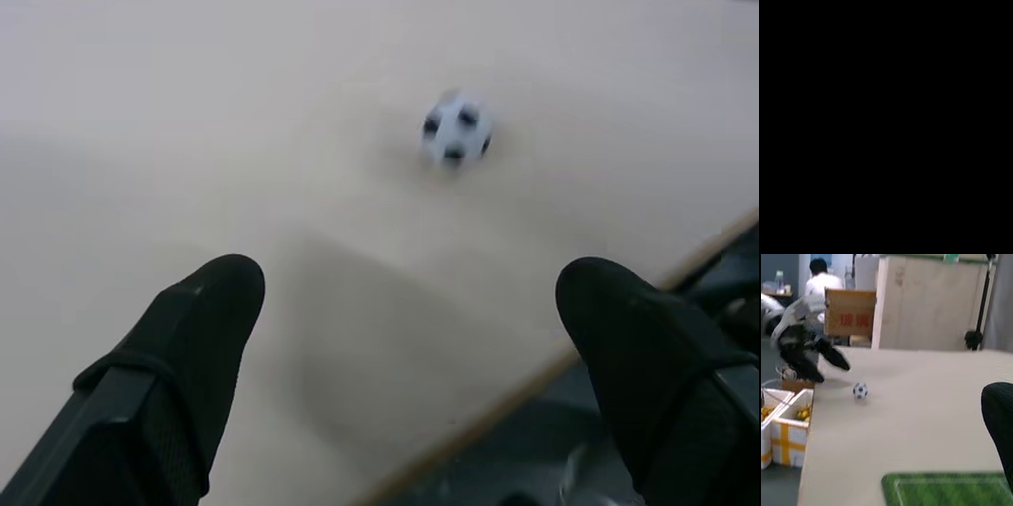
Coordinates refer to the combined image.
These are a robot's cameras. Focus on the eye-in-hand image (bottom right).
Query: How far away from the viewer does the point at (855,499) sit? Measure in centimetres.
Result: The depth is 28.1 cm.
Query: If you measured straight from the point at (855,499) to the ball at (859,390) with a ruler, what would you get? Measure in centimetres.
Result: About 22.5 cm apart.
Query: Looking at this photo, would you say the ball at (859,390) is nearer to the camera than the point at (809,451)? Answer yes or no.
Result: no
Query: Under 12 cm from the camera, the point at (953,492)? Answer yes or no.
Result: no
